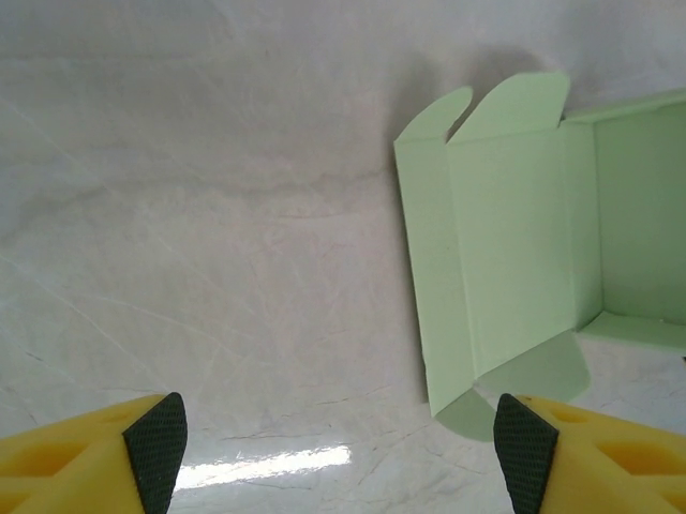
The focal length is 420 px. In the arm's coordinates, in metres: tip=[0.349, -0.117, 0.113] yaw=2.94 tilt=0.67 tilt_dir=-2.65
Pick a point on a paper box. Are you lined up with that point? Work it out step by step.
Paper box: at (547, 214)
Going straight down, the gripper lands at: (219, 335)
Error right in the image: about 0.212 m
Error up in the image: about 0.055 m
Image right, in the arm's axes = (cos(yaw), sin(yaw)) = (cos(2.94), sin(2.94)) = (-0.980, 0.200)
Image up, in the arm's axes = (-sin(yaw), cos(yaw)) = (-0.200, -0.980)
Move = error right * image right + error up * image up = 0.212 * (-0.980, 0.200) + 0.055 * (-0.200, -0.980) = (-0.219, -0.011) m
New position = tip + move = (0.349, -0.117) + (-0.219, -0.011) = (0.130, -0.128) m
Length of the move = sqrt((-0.219)^2 + (-0.011)^2) = 0.219 m
Lined up (within 0.02 m)? 0.219 >= 0.02, so no
